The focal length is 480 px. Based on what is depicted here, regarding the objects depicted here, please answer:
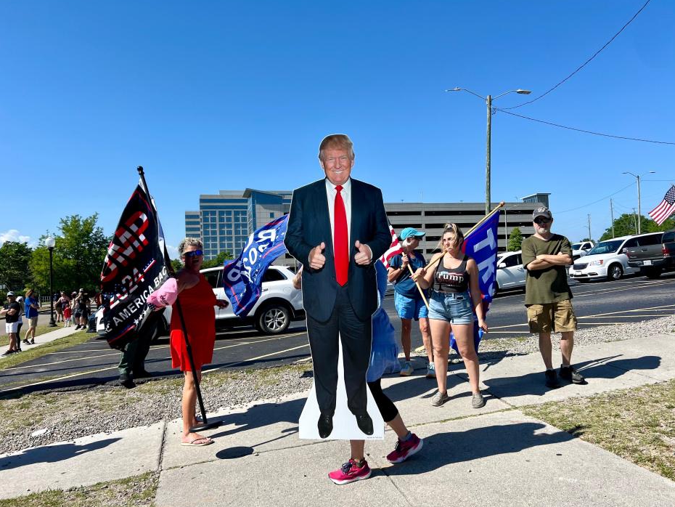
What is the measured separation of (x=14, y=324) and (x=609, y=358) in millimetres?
14584

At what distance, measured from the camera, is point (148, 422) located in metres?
5.16

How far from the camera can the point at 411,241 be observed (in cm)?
588

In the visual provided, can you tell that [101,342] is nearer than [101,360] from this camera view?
No

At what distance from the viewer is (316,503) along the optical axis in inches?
118

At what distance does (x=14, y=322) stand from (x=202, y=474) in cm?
1281

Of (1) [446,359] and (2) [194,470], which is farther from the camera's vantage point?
(1) [446,359]

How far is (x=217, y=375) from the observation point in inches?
289

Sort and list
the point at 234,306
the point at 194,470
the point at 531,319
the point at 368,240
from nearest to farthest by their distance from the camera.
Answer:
the point at 368,240
the point at 194,470
the point at 531,319
the point at 234,306

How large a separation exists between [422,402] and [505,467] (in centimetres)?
173

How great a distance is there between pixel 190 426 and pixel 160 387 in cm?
265

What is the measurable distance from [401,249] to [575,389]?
7.74 feet

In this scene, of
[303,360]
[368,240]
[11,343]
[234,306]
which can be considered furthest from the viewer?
[11,343]

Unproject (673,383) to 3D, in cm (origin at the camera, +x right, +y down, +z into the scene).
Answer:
(342, 132, 488)

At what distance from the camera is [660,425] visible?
3.81m

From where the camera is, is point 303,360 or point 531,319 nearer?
point 531,319

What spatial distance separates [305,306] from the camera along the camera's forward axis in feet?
10.0

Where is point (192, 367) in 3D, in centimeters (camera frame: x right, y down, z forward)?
(-129, 101, 426)

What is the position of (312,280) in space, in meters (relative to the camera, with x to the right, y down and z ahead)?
(-0.16, 0.17, 3.04)

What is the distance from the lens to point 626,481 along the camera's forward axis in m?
2.98

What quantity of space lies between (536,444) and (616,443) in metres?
0.56

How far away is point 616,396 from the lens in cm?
461

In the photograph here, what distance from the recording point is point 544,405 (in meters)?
4.52
